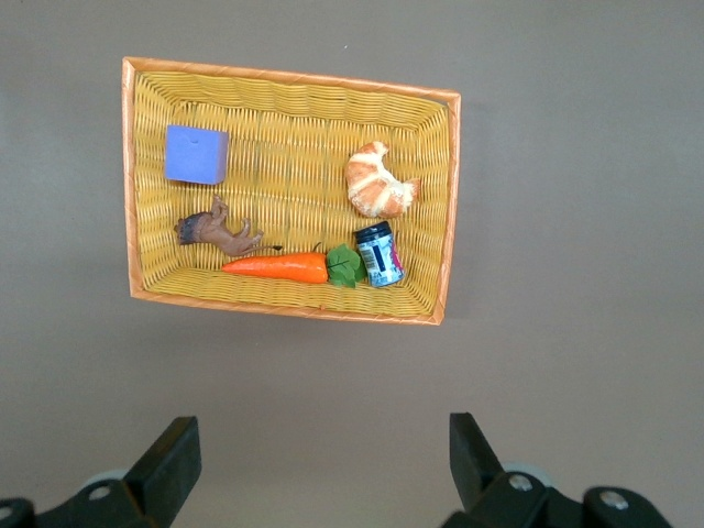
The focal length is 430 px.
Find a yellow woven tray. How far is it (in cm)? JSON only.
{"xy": [294, 125], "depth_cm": 55.3}
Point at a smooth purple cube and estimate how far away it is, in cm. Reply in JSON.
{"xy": [196, 151], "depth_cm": 49.5}
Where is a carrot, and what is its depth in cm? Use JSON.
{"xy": [297, 266], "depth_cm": 55.2}
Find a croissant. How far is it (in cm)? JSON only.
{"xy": [375, 193], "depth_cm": 52.9}
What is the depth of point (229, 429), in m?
0.617
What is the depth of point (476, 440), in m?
0.127
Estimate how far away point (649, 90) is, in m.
0.560
